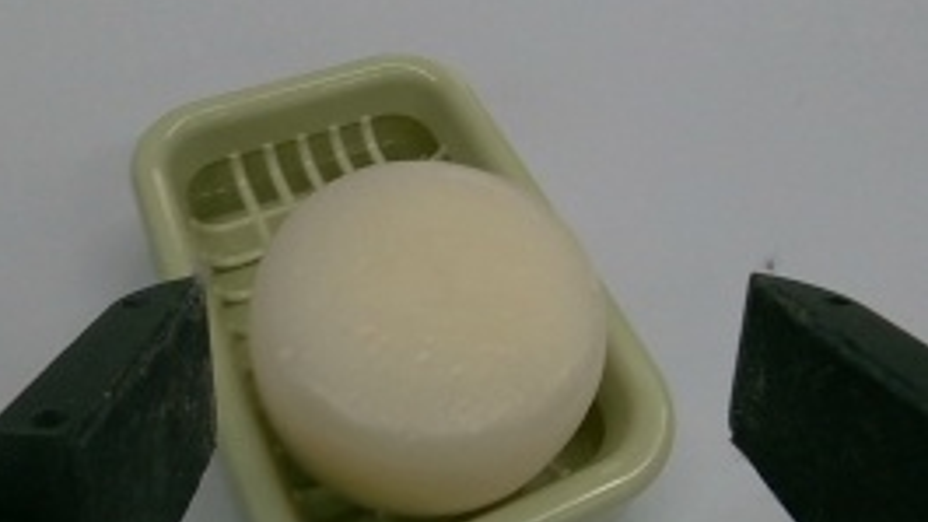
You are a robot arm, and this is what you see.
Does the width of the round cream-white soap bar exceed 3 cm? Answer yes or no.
Yes

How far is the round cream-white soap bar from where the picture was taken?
Approximately 13.6 cm.

